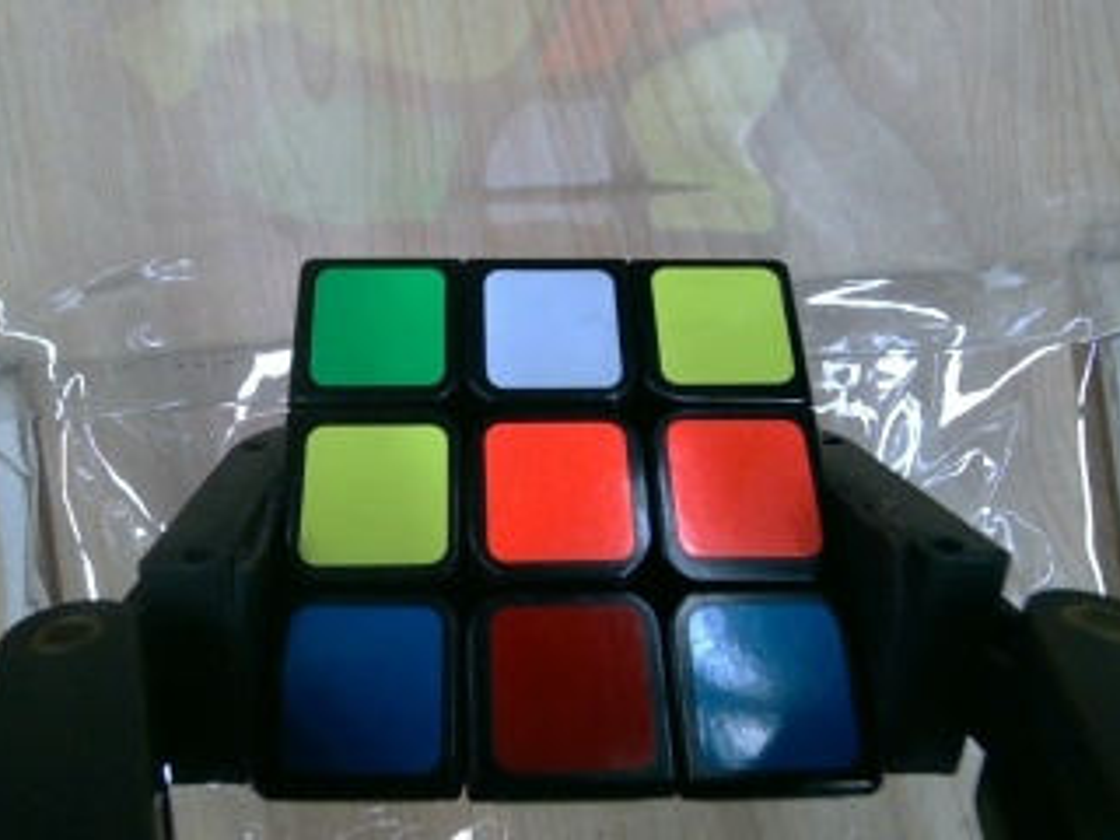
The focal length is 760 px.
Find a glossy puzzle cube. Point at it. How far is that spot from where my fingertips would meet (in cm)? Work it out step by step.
Where the fingertips would meet: pixel (530, 479), depth: about 11.2 cm
Glossy puzzle cube: pixel (554, 526), depth: about 7.3 cm
Ahead = object depth - fingertip depth = 7.3 - 11.2 = -3.9 cm
Right of the fingertips: about -0.1 cm
Down from the fingertips: about 0.2 cm
Distance = sqrt(ahead^2 + right^2 + down^2) = sqrt((-3.9)^2 + (-0.1)^2 + 0.2^2) = 3.9 cm
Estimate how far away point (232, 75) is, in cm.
16.5
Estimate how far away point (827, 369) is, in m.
0.158
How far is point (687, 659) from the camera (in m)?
0.069
